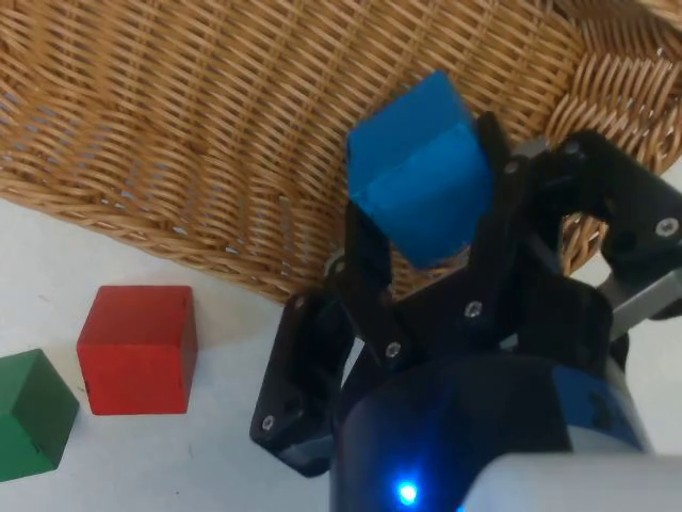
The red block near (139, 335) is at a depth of 33 cm.
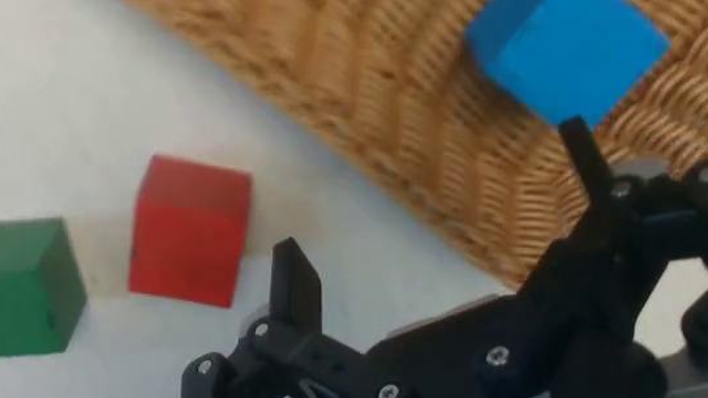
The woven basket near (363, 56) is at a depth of 34 cm.
